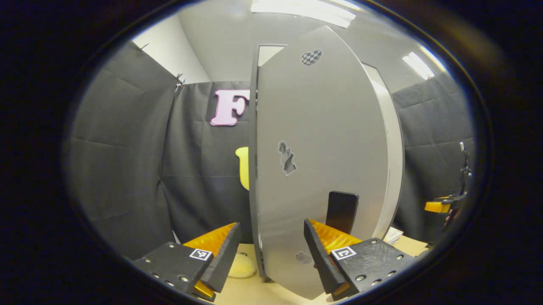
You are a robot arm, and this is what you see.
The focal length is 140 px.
Between point (161, 177) and point (230, 55), the one that lies farther from the camera is point (230, 55).
Relative to the camera, point (214, 61) sits at a depth of 58 in.
The distance from the camera to point (235, 185) is 30 in.
Point (162, 124) sits 26 in from the camera.
Point (249, 246) is at a depth of 28 in.
As the crow flies, point (225, 123) to point (161, 177) is 23 in.
